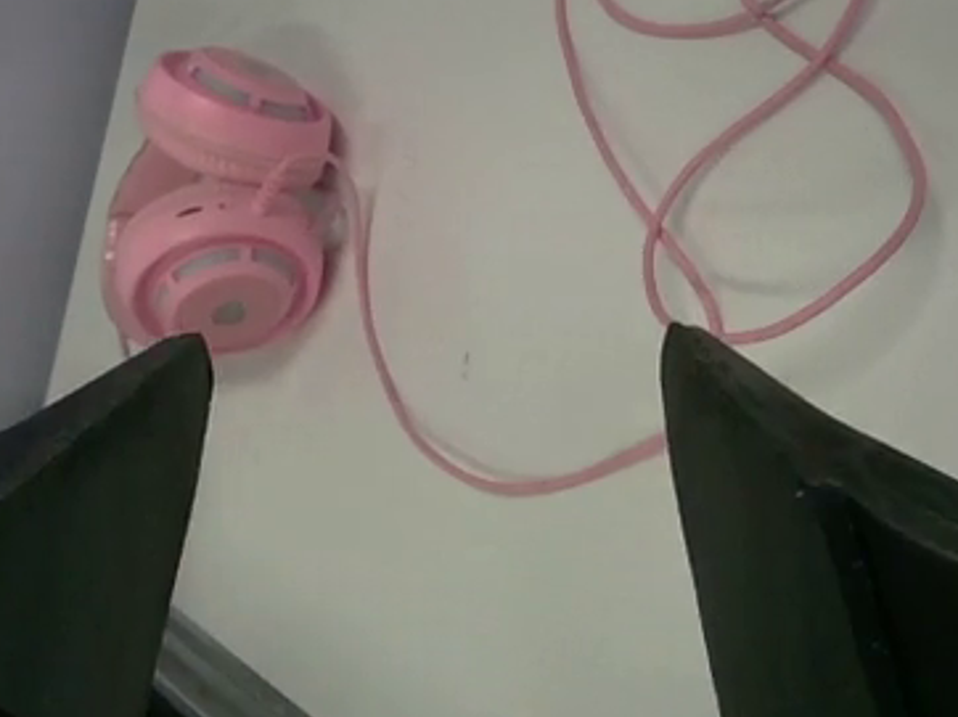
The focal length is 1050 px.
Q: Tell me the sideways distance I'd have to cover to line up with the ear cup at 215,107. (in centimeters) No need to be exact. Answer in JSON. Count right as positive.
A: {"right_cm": -11}
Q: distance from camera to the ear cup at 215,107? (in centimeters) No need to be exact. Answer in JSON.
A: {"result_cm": 50}
